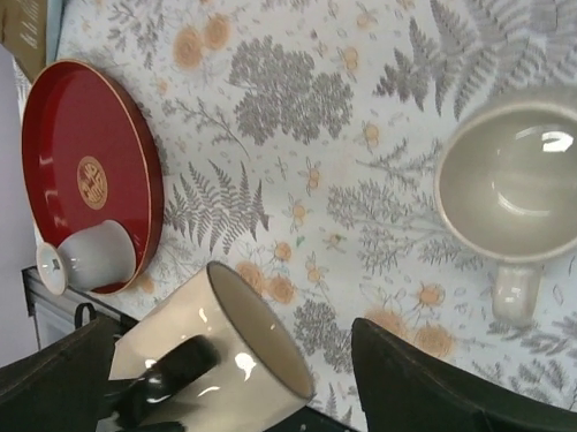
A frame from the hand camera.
To crop the upright speckled mug at pixel (521, 179) out of this picture while leaving the black handle at pixel (182, 366) in, which edge, left or right, should the crop come from?

right

Would a leftward sideways sweep of the gripper, in the camera's view, be the direction that could clip the upright speckled mug at pixel (521, 179)?

no

Is the left half of the image free of the black handle at pixel (182, 366)?

no

